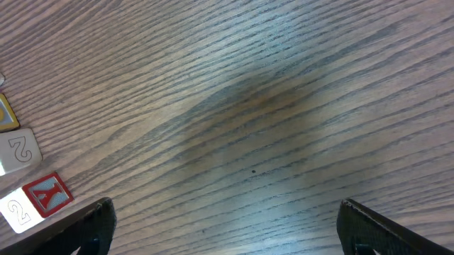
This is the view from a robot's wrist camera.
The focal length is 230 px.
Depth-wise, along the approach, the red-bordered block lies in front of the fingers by 7.0 cm.
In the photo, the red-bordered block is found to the left of the gripper.
